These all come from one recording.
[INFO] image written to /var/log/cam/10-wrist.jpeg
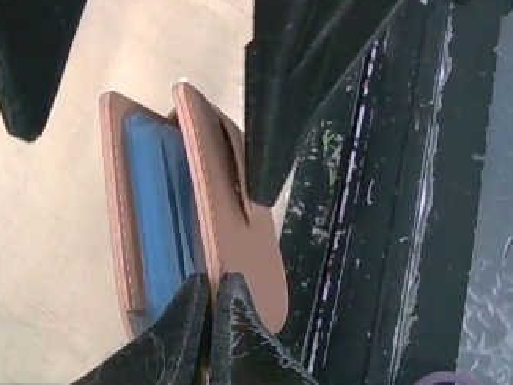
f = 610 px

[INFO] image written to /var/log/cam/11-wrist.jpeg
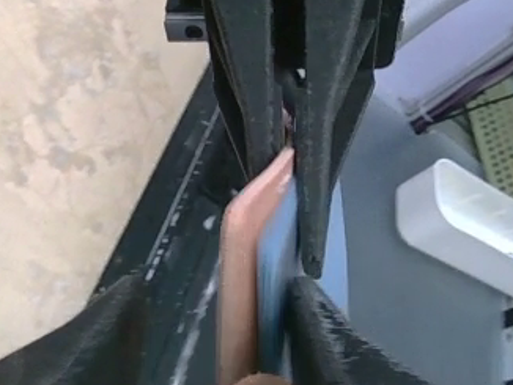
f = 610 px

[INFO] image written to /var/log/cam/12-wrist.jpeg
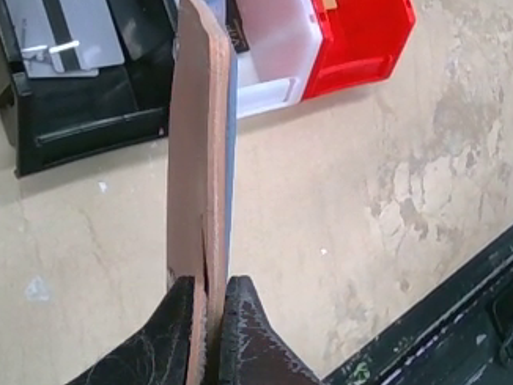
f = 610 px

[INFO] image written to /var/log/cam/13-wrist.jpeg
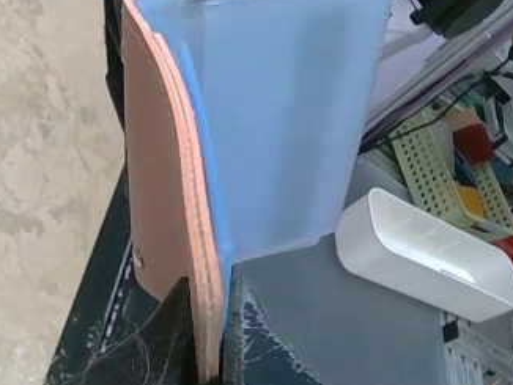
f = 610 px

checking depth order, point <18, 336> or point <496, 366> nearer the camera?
Point <18, 336>
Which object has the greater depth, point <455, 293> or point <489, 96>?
Point <489, 96>
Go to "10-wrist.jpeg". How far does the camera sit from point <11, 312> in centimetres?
Roughly 36.8 cm
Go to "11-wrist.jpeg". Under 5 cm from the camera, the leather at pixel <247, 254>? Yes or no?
No
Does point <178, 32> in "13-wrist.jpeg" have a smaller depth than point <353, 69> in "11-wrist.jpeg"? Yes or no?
Yes
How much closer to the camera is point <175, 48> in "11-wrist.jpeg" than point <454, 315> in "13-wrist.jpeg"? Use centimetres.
21.9 cm
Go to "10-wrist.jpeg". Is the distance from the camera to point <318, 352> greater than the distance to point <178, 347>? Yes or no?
Yes
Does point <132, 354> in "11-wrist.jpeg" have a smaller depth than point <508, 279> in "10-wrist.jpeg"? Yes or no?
Yes
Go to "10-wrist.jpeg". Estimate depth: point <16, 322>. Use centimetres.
Roughly 36.7 cm
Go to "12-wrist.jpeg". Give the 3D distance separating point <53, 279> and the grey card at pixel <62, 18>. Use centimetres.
Roughly 18.3 cm
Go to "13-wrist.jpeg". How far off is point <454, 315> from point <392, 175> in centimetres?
Roughly 27.4 cm
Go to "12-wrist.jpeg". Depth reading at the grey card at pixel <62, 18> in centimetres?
Roughly 43.0 cm
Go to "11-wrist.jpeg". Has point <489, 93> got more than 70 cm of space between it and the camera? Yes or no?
Yes
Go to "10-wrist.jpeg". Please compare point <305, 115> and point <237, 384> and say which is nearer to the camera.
Point <237, 384>
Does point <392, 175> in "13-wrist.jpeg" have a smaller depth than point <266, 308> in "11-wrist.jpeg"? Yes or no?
No
